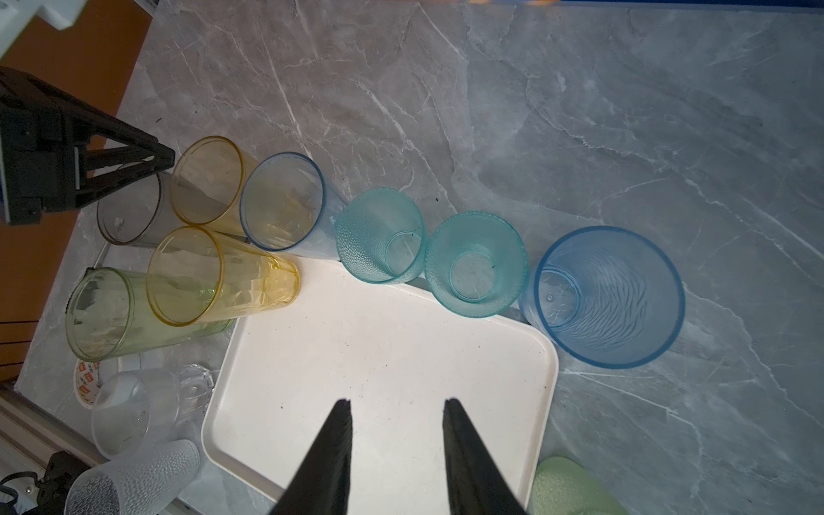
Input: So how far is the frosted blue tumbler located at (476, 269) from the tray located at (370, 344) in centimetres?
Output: 15.2 cm
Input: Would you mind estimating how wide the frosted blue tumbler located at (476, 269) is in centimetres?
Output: 7.9 cm
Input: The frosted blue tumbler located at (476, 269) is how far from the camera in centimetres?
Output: 33.6 cm
